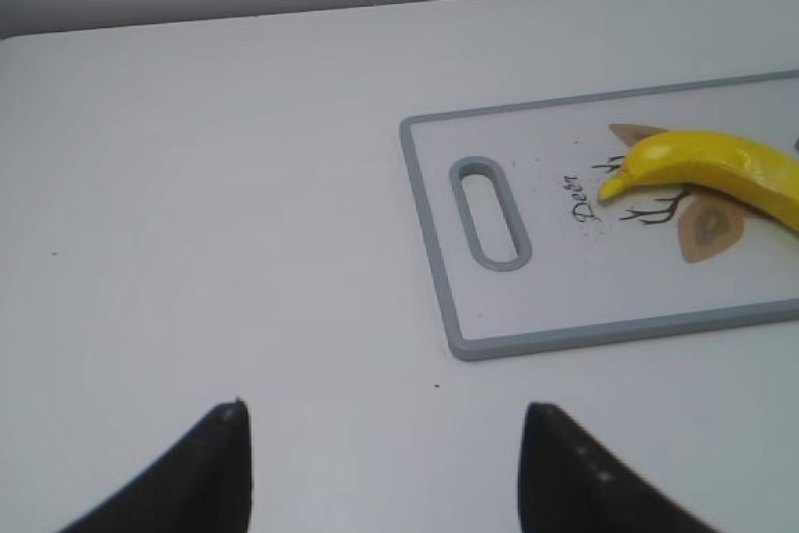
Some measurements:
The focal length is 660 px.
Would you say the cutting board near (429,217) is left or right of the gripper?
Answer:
right
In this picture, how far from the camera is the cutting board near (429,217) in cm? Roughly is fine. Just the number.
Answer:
47
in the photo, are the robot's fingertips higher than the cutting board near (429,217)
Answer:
no
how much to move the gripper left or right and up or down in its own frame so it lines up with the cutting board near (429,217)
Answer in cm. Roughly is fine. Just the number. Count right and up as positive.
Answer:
[4, -5]
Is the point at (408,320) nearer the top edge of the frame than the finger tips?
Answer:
yes
